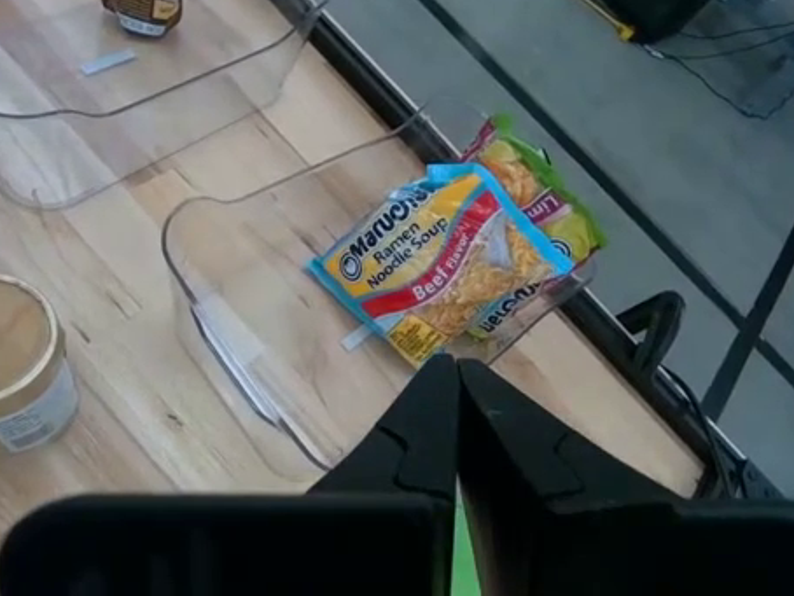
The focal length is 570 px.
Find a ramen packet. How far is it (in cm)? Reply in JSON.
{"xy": [445, 249], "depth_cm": 36.8}
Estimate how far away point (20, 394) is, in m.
0.23
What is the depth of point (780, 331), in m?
2.11
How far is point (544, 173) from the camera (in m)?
0.39
